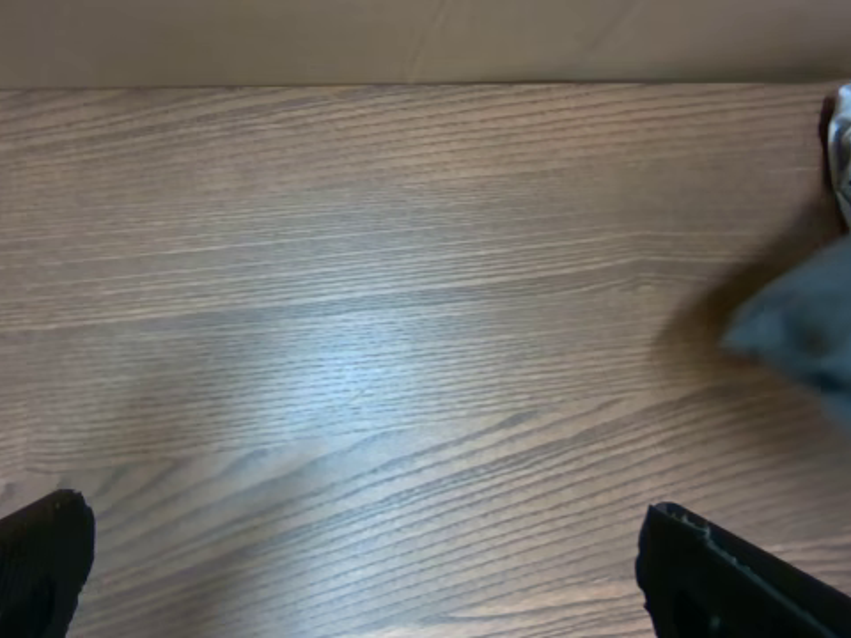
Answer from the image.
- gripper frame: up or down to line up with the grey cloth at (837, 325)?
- The gripper should go down.
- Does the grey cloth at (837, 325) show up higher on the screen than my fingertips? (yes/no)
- Yes.
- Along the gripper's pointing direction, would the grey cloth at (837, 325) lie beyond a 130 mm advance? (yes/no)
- yes
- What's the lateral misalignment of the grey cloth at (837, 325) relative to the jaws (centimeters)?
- It comes to 25.8 cm right.
